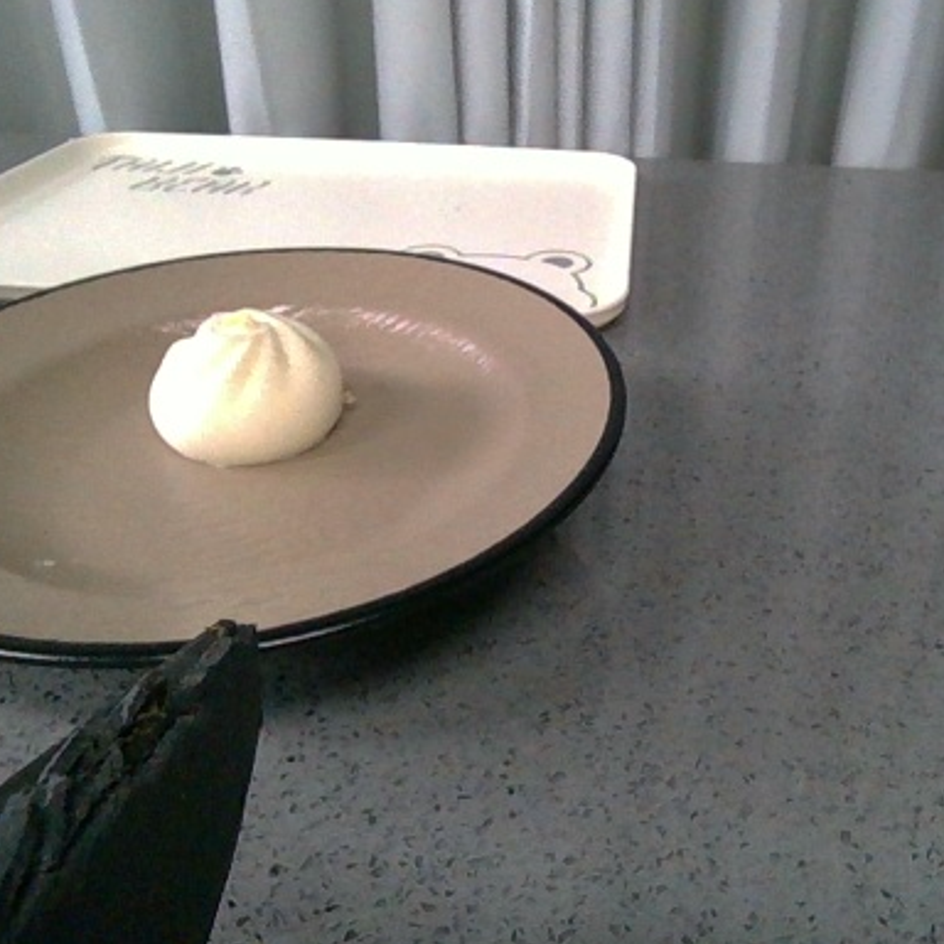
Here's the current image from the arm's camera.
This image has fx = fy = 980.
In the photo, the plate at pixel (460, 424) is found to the left of the gripper.
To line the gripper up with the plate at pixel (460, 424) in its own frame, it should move 3.9 cm left and 8.5 cm down.
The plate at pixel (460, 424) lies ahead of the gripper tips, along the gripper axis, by 19.8 cm.
